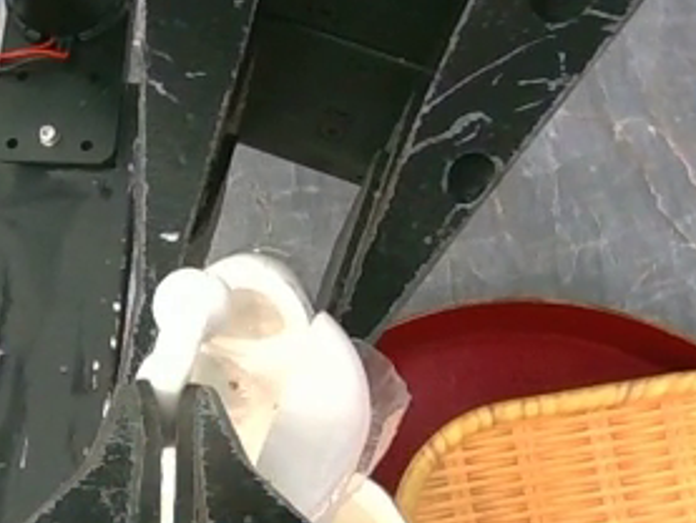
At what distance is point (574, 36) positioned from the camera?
0.14 m

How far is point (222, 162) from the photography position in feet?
0.56

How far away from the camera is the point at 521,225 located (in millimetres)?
505

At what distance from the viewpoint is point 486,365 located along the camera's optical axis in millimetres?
475

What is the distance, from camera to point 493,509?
1.445ft

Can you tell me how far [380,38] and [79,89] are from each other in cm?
36.6

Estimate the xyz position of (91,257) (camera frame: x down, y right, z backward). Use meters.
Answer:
(-0.002, -0.130, -0.487)

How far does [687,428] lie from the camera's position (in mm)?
449

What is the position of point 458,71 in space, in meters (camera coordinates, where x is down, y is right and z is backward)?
(-0.028, 0.016, -0.151)

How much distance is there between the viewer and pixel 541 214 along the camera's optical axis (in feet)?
1.66

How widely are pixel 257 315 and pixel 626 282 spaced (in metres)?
0.37

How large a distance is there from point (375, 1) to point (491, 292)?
1.107 ft

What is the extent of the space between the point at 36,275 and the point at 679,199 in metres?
0.32

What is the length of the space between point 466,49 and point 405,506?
31.2 centimetres

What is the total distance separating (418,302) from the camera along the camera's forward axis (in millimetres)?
489

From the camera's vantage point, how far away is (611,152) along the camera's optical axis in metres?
0.52

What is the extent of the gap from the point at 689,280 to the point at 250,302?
0.38 metres

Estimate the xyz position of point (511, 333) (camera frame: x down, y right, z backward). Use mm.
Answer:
(34, 75, -481)
